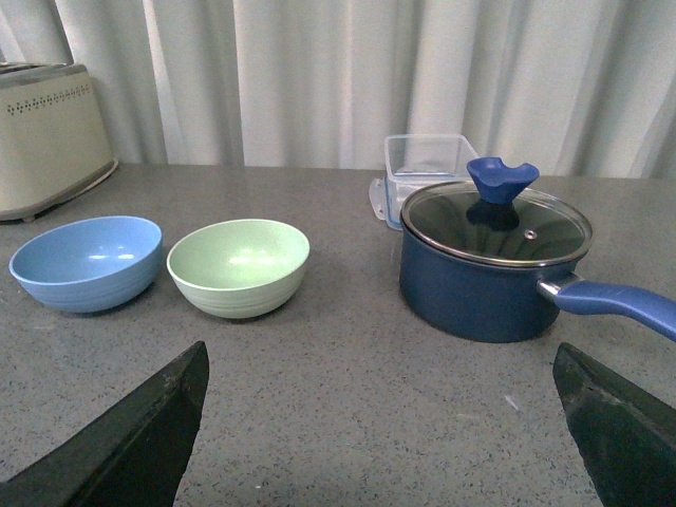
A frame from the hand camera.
- Is the green bowl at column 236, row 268 sitting left or right of the fingertips?
= left
- gripper pushed 16 cm where it points... still short of the green bowl? (yes/no)
= Yes
